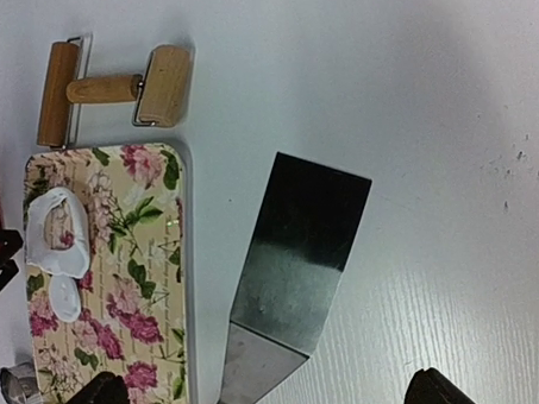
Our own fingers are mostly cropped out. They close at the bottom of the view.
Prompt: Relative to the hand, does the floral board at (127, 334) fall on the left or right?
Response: Left

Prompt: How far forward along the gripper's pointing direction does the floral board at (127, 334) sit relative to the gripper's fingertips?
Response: Approximately 0.181 m

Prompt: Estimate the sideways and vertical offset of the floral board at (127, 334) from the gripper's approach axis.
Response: 0.130 m left; 0.180 m down

